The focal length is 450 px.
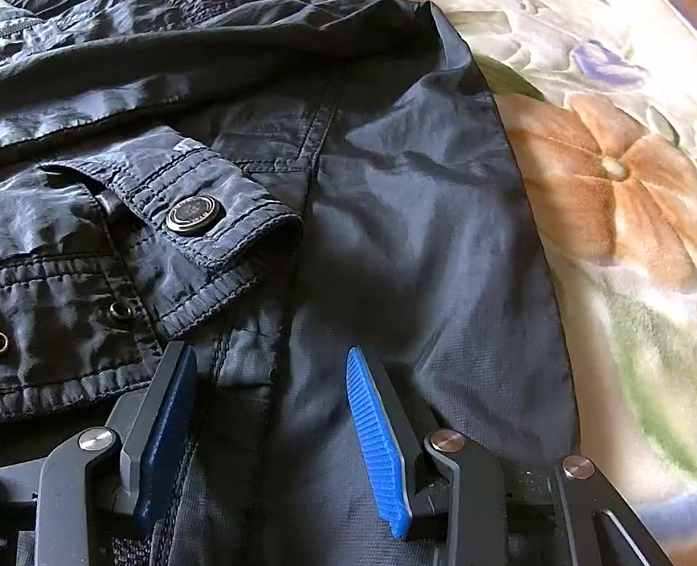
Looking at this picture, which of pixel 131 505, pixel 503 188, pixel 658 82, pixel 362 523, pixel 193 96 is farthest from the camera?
pixel 658 82

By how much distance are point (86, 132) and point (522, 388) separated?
0.213 metres

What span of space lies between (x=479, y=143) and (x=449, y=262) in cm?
6.9

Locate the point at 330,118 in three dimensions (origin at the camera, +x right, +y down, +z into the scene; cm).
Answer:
(-0.7, -7.8, 21.1)

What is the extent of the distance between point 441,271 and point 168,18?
0.255m

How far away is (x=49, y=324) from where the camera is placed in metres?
0.110

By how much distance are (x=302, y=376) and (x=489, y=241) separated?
0.247ft

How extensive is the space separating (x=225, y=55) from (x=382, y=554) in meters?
0.238

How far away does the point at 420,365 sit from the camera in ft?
0.416

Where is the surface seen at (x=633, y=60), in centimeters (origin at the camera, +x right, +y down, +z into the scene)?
(27.4, -19.2, 33.0)

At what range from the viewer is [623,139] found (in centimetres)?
23.8

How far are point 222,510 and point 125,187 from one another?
0.113m

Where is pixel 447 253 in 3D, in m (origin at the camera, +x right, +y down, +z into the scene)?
(0.033, -0.009, 0.152)

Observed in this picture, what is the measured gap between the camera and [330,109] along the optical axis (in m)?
0.217

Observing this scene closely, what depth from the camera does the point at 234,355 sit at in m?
0.125

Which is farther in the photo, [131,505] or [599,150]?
[599,150]

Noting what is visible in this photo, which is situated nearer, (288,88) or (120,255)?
(120,255)

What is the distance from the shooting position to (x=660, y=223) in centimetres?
19.2

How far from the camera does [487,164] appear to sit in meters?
0.179

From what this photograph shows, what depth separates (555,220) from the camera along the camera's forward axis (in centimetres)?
18.6

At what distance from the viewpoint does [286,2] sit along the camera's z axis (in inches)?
10.02

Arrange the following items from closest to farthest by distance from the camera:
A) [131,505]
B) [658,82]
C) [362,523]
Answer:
[131,505] → [362,523] → [658,82]

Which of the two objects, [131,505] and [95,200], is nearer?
[131,505]
